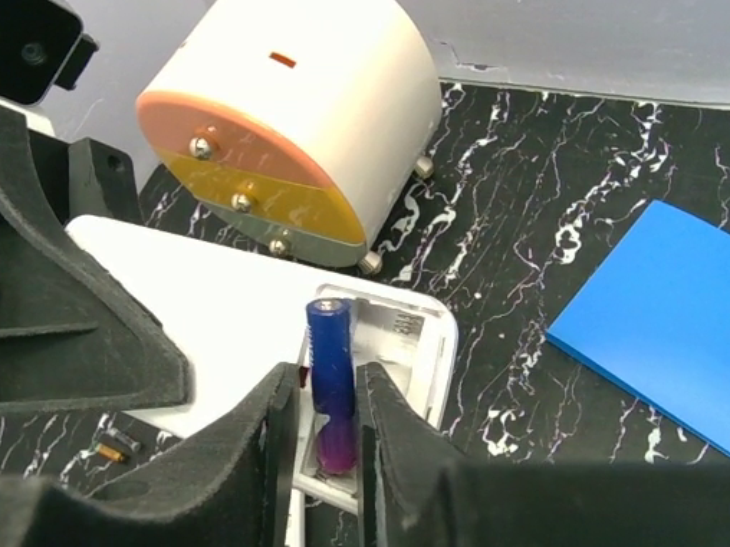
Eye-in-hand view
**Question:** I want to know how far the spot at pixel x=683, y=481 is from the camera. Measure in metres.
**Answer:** Somewhere near 0.033 m.

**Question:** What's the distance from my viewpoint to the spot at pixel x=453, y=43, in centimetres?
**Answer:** I'd estimate 73.7 cm.

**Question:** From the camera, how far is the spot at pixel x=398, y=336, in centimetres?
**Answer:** The spot at pixel x=398, y=336 sits about 14.8 cm away.

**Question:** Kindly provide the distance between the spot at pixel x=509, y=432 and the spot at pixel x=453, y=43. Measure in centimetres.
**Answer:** Just about 45.5 cm.

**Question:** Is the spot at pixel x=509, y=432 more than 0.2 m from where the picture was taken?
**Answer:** yes

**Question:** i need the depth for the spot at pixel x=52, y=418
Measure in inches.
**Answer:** 27.8 in from the camera.

